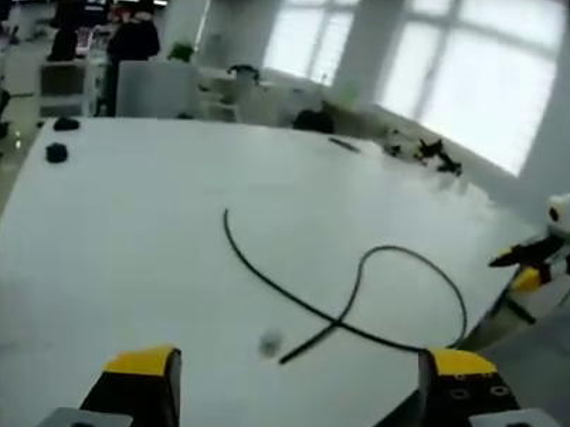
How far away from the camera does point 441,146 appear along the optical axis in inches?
71.74

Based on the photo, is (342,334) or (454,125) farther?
(454,125)

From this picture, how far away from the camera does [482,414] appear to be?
0.180ft

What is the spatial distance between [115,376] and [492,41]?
289.0cm

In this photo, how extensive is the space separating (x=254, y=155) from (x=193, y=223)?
19.06 inches

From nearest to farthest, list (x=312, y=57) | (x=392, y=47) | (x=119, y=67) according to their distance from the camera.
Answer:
(x=119, y=67) → (x=392, y=47) → (x=312, y=57)

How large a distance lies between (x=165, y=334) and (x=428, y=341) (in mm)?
403

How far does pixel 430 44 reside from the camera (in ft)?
7.34

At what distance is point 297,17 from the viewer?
349.6 cm

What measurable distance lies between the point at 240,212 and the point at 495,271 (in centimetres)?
75.0

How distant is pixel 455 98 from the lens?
2171 millimetres

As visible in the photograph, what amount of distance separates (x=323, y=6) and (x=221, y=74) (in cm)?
156.4

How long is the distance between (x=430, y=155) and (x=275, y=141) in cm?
111.1

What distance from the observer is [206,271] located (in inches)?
17.48

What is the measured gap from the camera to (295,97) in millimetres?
2107

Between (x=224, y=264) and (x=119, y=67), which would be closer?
(x=224, y=264)

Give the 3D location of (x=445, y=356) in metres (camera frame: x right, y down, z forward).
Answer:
(0.060, 0.054, 0.092)

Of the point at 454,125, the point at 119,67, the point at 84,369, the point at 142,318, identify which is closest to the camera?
the point at 84,369

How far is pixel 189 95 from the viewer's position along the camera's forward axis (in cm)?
139.6

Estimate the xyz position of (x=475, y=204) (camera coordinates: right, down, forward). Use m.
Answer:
(0.991, -0.048, 1.340)

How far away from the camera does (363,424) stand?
278mm

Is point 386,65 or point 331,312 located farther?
point 386,65

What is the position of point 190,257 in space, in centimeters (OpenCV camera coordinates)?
(-15.2, 7.0, 46.3)
